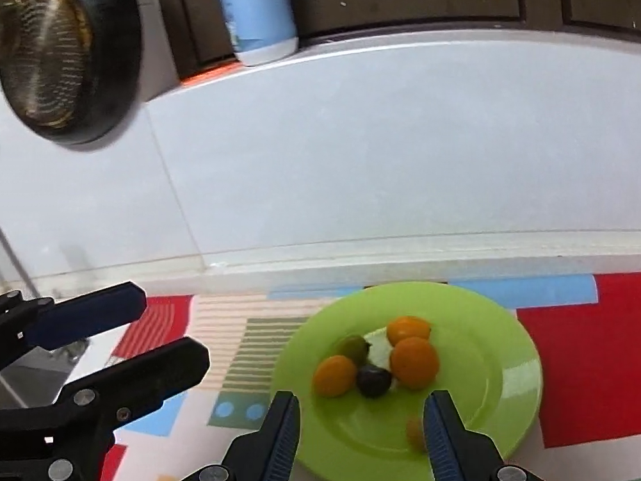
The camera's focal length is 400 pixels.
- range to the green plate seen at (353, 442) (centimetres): 27.7
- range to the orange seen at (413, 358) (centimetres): 29.4
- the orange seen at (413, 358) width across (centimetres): 3.7
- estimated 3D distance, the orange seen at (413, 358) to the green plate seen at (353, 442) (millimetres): 78
